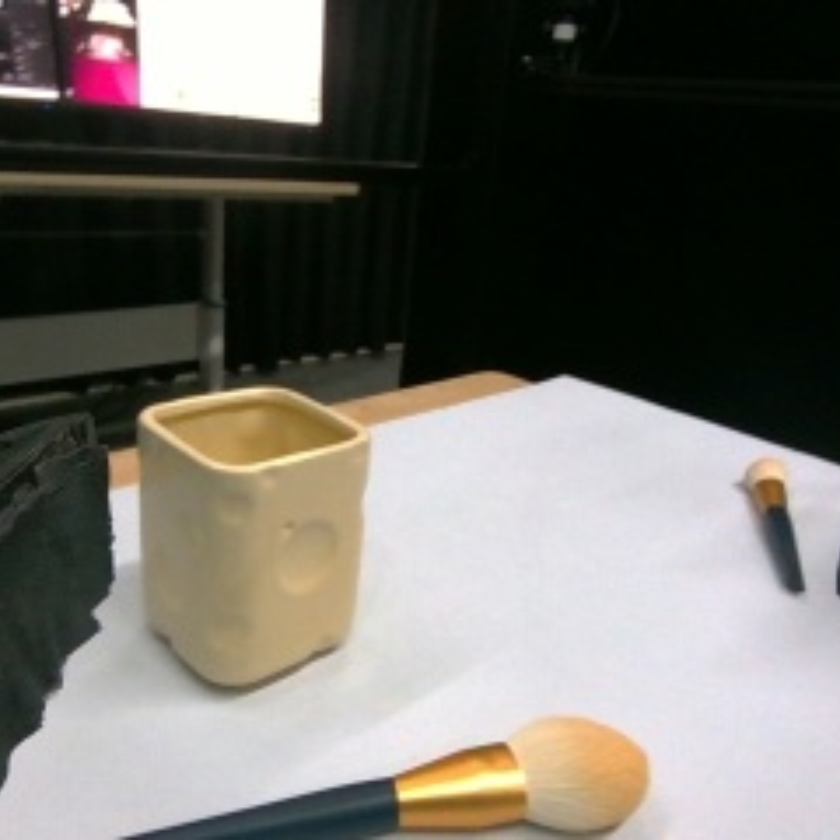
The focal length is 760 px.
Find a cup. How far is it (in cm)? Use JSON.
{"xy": [246, 526], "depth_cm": 29.7}
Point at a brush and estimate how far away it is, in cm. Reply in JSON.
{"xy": [558, 778], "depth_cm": 27.3}
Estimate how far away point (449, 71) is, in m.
1.577
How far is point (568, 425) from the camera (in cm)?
69.4
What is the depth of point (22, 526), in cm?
7.7
